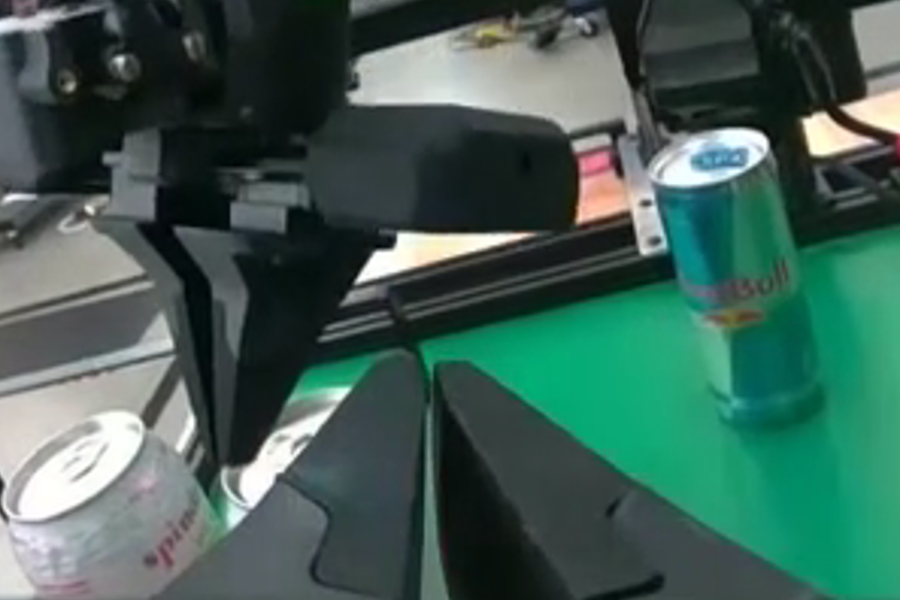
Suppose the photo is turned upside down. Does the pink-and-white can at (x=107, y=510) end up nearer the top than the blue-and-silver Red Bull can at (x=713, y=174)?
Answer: yes
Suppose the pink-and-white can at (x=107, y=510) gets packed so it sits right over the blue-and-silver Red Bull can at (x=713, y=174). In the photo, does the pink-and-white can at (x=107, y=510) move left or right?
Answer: right
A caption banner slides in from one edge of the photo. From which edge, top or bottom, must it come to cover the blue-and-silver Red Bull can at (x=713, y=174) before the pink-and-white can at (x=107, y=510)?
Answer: top
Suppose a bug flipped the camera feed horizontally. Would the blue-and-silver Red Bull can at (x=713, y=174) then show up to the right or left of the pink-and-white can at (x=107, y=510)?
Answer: left
